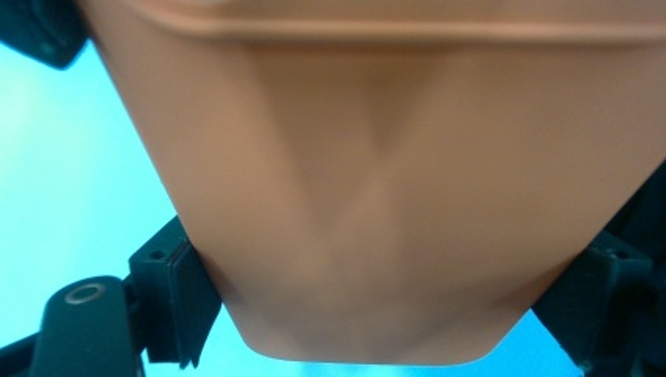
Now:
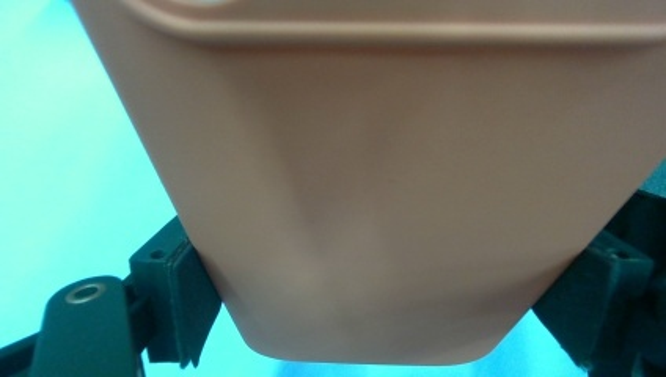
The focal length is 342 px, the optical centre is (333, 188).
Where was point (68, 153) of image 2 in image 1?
[23, 220]
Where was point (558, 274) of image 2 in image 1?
on the gripper
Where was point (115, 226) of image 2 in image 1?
hidden
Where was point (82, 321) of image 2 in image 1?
on the gripper
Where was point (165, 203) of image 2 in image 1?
hidden
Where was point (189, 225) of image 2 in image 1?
on the gripper
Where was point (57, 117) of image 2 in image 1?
out of view
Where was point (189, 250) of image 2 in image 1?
on the gripper
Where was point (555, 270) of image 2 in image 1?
on the gripper
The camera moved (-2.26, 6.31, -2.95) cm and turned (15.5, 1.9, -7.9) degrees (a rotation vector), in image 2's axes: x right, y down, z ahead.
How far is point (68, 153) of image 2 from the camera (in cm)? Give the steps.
Match in image 1: (23, 220)
Lens distortion: small
Corrected for the turn = (23, 220) rotated by (-15.5, -1.9, 7.9) degrees = (-22, 272)
Shift in y = 272 - 153 = 119 px
Pixels from centre = 272 - 188 = 84 px
Depth = (focal length * move down - pixels from centre * move ahead) / shift = (342 * 6.31 - 84 * (-2.95)) / 119 = (2158.02 - (-247.8)) / 119 = 2405.82 / 119 = 20.2 cm
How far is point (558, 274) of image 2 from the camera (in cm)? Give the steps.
Match in image 1: it moves with the camera, so can't triangulate
Depth by eye ≈ 6.9 cm
